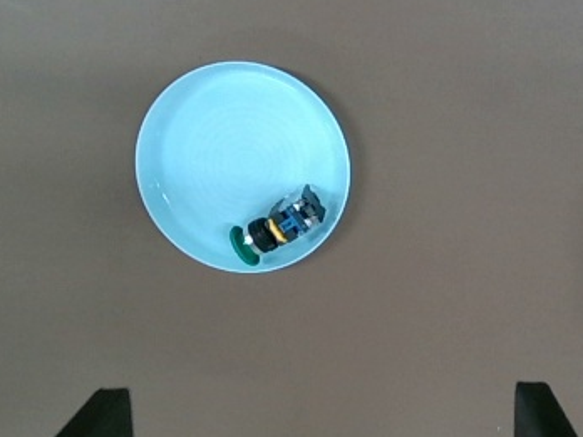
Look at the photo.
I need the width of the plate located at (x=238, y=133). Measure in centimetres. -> 18.3 centimeters
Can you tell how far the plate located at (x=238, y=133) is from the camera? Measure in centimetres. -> 55.8 centimeters
